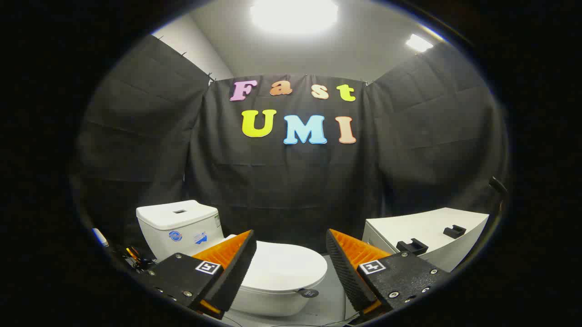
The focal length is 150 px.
Which one is closer to the lens, the tank at x=179, y=225 or the surface at x=363, y=150, in this image? Answer: The tank at x=179, y=225 sits closer.
Which one is closer to the lens, the surface at x=212, y=92 or the surface at x=214, y=222, in this image? Answer: The surface at x=214, y=222 sits closer.
Which one is closer to the lens, the surface at x=341, y=128 or the surface at x=316, y=261, in this image? Answer: The surface at x=316, y=261 sits closer.
What distance is the surface at x=235, y=228 from the camera at? Answer: Its depth is about 1117 mm.
How far off is the surface at x=369, y=195 from whoever took this picture? Answer: Looks like 1132 mm.
Roughly how far is the surface at x=214, y=222 from the tank at x=179, y=225 in the actual scene? Answer: 205 mm
Distance between the surface at x=369, y=195 and the surface at x=212, y=92 please Answer: About 1896 mm.
